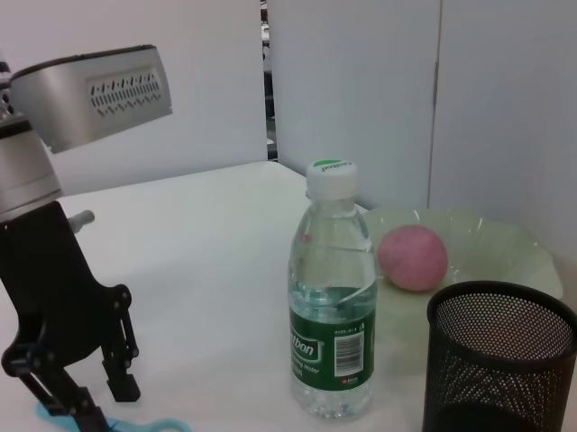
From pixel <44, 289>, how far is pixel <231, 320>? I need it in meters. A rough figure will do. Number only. 0.22
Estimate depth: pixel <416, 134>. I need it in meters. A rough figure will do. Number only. 0.63
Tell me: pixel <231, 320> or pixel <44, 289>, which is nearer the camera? pixel <44, 289>
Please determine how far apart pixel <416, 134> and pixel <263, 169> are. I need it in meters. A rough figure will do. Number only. 0.34
